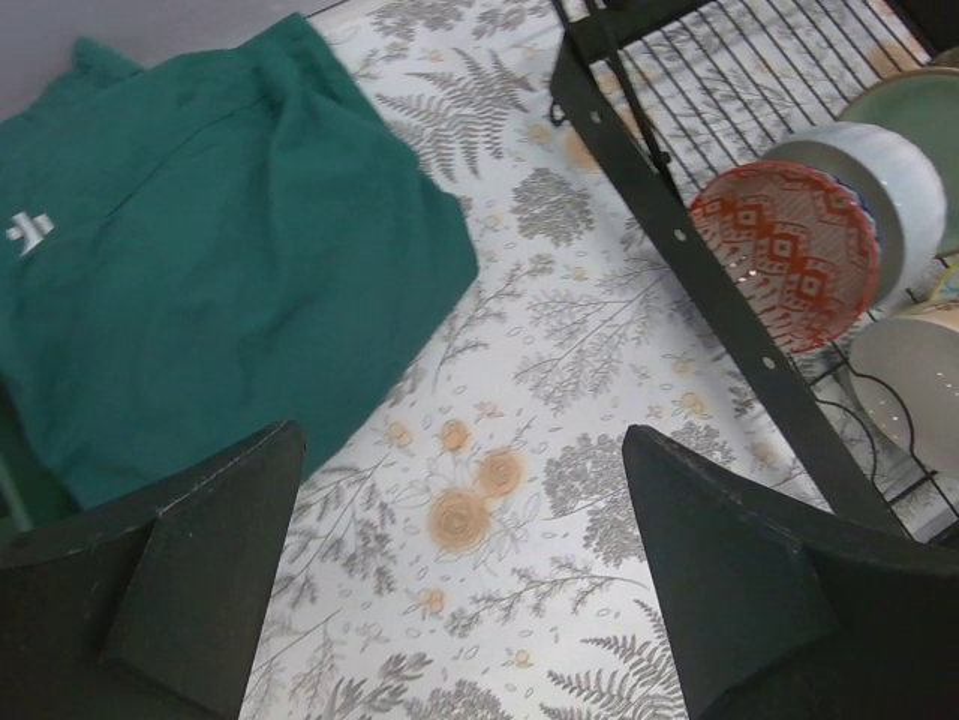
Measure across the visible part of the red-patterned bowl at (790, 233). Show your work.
Real size ≈ 10.8 cm
Opposite edges: (743, 166), (853, 323)
Size in pixels = √((853 - 743)² + (323 - 166)²) = 192 px
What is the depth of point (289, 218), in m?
0.359
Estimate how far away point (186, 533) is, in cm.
9.1
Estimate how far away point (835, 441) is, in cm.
33.2
